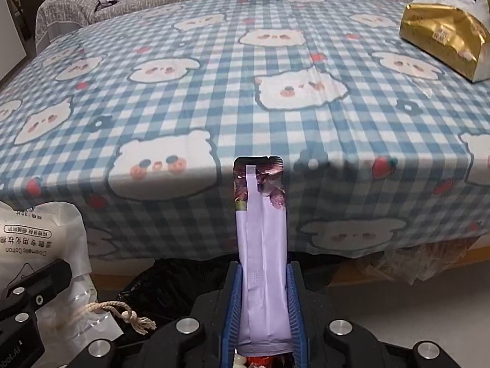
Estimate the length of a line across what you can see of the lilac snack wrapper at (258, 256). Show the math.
True size: about 2.1 cm
Edges: (239, 257), (286, 255)
Size in the image = sqrt((286 - 239)^2 + (257 - 255)^2) = 47 px
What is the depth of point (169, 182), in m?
0.23
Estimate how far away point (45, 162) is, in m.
0.24
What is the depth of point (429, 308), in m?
0.58
